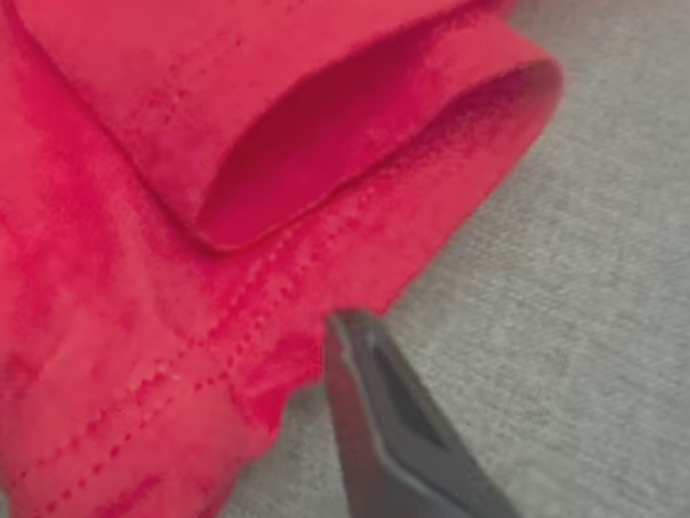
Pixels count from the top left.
Checking: how far is pixel 612,416 from my camera right now?
a: 12 centimetres
b: 7 centimetres
Answer: a
Guess how far pixel 580,255 is from the lens.
a: 14 centimetres
b: 7 centimetres
Answer: a
Could you estimate how far pixel 674,513 is from the camera?
a: 12 centimetres
b: 19 centimetres
Answer: a
Camera-to-pixel 561,495 range?
a: 12 centimetres
b: 3 centimetres
c: 6 centimetres
d: 2 centimetres
Answer: a
What's the depth to pixel 340,47?
a: 11 centimetres
b: 5 centimetres
c: 7 centimetres
Answer: a
